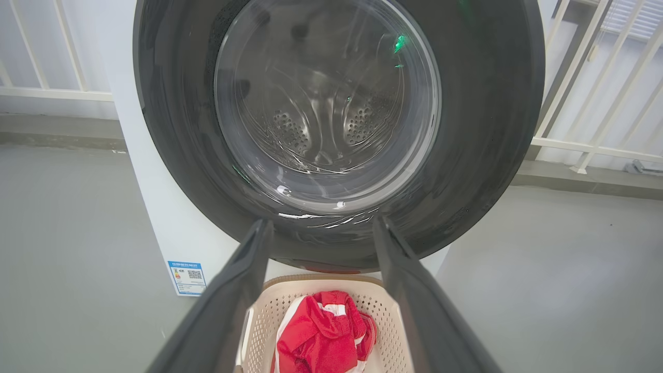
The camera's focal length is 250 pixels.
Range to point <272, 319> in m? 0.492 m
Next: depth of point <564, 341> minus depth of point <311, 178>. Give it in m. 0.126 m
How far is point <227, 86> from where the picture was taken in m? 0.357 m
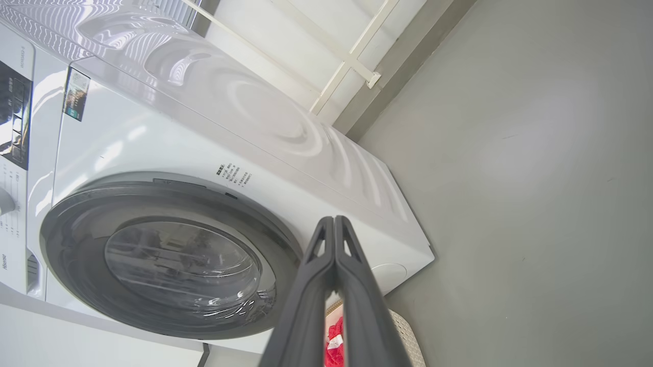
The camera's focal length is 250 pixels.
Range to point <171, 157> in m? 0.356 m
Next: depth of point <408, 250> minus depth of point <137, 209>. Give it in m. 0.137 m
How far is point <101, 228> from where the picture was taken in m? 0.393 m
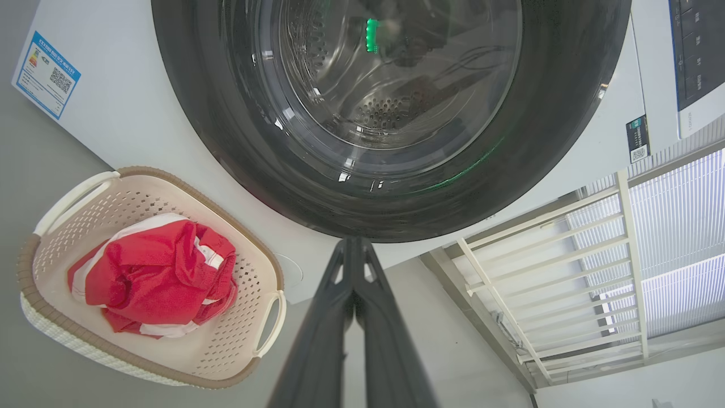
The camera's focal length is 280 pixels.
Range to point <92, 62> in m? 0.334 m
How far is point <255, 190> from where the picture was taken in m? 0.383 m
